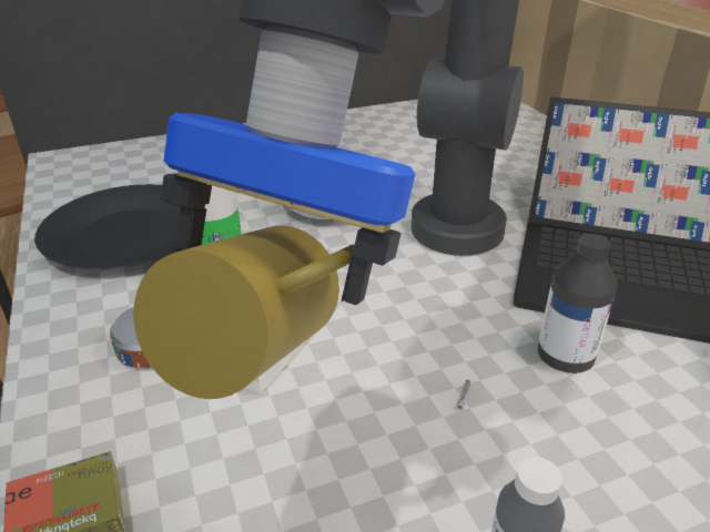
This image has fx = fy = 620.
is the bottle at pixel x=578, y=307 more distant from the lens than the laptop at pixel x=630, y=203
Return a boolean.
false
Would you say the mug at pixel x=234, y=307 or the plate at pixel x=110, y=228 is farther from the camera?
the plate
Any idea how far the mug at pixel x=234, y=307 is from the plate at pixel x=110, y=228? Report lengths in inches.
approx. 26.8 inches
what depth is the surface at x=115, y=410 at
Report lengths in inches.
approx. 24.9 inches
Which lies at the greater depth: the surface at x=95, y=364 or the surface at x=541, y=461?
the surface at x=95, y=364
